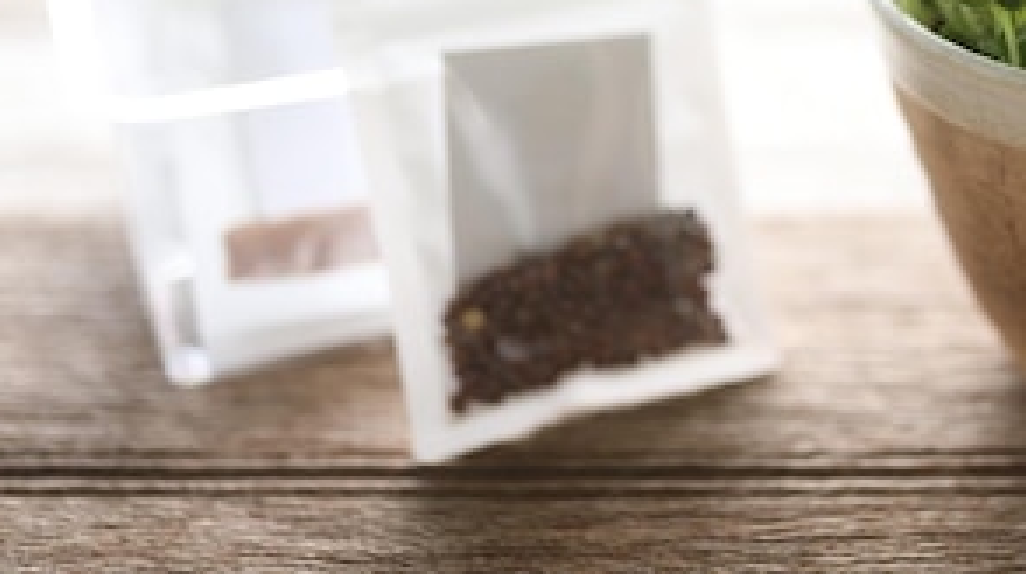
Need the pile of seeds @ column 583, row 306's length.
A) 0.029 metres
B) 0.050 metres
B) 0.050 metres
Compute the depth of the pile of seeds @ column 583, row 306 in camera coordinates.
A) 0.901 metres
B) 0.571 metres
B) 0.571 metres
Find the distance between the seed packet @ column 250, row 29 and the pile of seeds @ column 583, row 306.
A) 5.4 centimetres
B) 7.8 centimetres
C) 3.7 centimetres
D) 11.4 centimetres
B) 7.8 centimetres
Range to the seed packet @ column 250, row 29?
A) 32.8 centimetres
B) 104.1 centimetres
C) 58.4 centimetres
C) 58.4 centimetres
